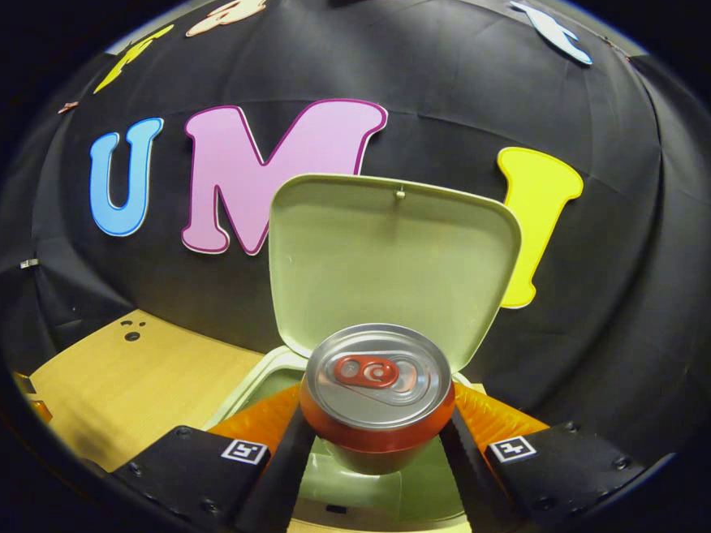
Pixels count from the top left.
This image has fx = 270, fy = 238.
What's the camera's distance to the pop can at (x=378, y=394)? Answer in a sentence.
The pop can at (x=378, y=394) sits 8.3 centimeters from the camera.
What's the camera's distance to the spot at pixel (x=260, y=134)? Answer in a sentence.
The spot at pixel (x=260, y=134) sits 33.0 centimeters from the camera.
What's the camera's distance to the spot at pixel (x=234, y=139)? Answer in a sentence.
The spot at pixel (x=234, y=139) sits 33.4 centimeters from the camera.
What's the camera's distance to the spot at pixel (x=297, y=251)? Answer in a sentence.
The spot at pixel (x=297, y=251) sits 19.6 centimeters from the camera.
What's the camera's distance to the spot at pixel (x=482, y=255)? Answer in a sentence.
The spot at pixel (x=482, y=255) sits 17.0 centimeters from the camera.
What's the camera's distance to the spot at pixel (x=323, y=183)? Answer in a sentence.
The spot at pixel (x=323, y=183) sits 16.8 centimeters from the camera.
